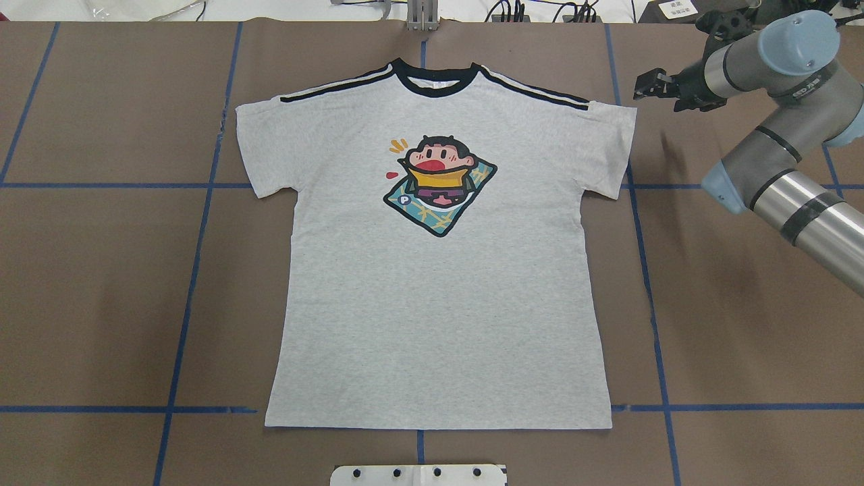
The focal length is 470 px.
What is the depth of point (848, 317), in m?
0.82
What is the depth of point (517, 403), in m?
0.76
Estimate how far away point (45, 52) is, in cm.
99.7
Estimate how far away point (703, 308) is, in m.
0.82
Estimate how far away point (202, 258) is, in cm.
84.5
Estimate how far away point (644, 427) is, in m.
0.75
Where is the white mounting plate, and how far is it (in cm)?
(380, 474), 70.8 cm
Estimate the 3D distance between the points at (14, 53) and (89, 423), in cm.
80.0
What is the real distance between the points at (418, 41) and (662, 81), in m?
0.50
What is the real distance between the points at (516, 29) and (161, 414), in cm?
100.2
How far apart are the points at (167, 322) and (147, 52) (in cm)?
59.5
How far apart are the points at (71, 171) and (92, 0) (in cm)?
57.8
